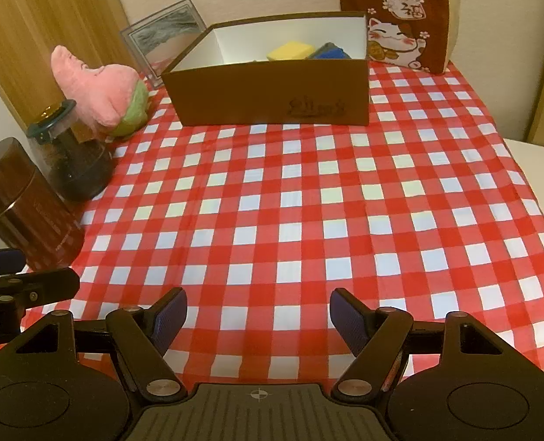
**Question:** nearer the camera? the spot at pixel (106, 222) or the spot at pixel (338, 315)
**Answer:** That's the spot at pixel (338, 315).

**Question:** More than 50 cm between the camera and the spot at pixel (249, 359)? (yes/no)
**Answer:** No

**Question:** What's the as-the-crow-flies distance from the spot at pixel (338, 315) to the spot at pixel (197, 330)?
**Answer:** About 23.7 cm apart.

